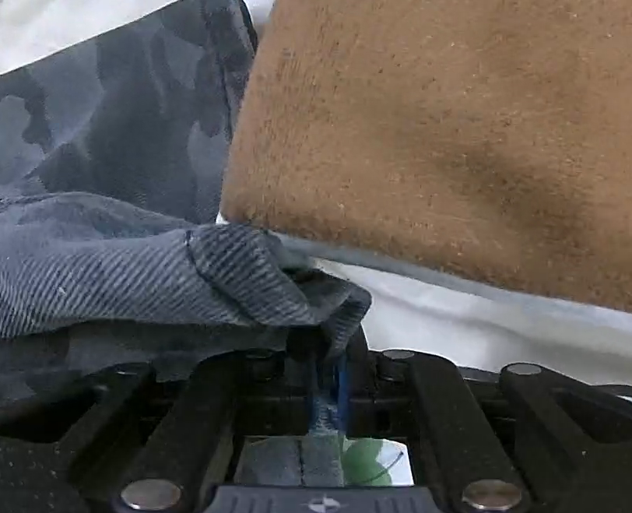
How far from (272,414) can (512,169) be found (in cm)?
5.6

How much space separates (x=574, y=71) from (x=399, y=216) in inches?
1.33

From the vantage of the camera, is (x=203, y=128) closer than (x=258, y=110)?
No

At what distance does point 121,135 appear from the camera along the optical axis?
19.2cm

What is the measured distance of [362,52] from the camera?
7.7 centimetres

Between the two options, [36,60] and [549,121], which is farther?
[36,60]

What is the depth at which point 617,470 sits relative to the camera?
0.058 m

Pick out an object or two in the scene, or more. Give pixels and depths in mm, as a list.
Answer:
- bed [84,12]: 214 mm
- brown cushion [605,12]: 71 mm

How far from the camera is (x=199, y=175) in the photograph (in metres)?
0.191

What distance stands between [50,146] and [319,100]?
0.508 feet

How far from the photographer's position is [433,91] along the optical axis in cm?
7.7

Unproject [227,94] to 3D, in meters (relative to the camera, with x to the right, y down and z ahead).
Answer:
(-0.031, -0.056, 0.193)

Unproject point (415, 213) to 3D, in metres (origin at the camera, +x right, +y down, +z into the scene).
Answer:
(0.014, -0.006, 0.082)

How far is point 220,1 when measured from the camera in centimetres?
19.3

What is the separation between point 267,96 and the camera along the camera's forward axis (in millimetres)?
82

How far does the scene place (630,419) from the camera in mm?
71

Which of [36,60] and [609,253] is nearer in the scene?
[609,253]

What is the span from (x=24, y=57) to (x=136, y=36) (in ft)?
0.192
